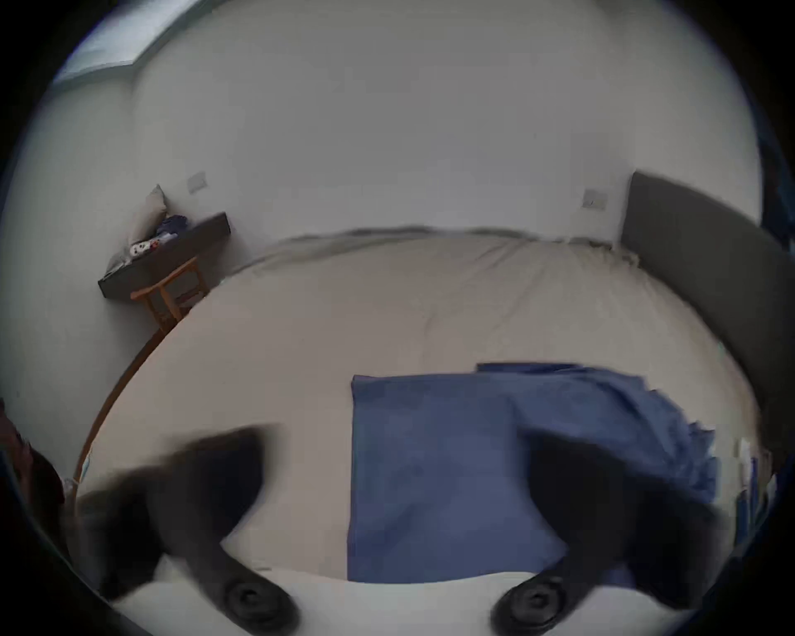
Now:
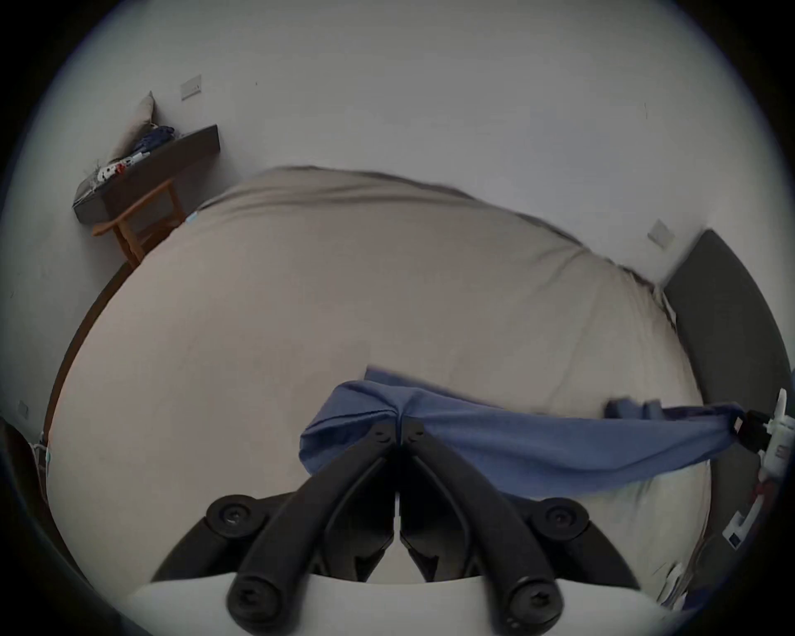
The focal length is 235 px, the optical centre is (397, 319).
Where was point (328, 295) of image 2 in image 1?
[343, 298]
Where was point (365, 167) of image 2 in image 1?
[348, 228]
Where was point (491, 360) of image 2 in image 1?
[457, 308]
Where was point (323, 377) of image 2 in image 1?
[349, 333]
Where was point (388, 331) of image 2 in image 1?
[385, 306]
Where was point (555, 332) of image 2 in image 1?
[505, 288]
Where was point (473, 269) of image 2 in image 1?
[437, 269]
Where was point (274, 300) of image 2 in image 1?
[307, 307]
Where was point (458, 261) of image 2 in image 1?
[425, 267]
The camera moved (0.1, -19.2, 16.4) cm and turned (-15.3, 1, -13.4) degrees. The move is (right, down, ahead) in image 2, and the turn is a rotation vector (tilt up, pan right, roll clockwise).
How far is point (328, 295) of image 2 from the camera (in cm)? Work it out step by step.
In image 1: (343, 298)
Lens distortion: small
Corrected for the turn = (343, 298) rotated by (15.3, -1, 13.4) degrees = (349, 218)
Disparity in y = 218 − 295 = -77 px
Pixels from centre = 218 − 319 = -101 px
Depth = (focal length × move down − pixels from centre × move ahead) ÷ disparity = (235 × (-19.2) − (-101) × 16.4) ÷ (-77) = (-4512 − (-1656.4)) ÷ (-77) = -2855.6 ÷ (-77) = 37.1 cm
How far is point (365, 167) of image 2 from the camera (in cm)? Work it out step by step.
In image 1: (348, 228)
Lens distortion: too large to triangulate
Estimated depth ≈ 74.1 cm
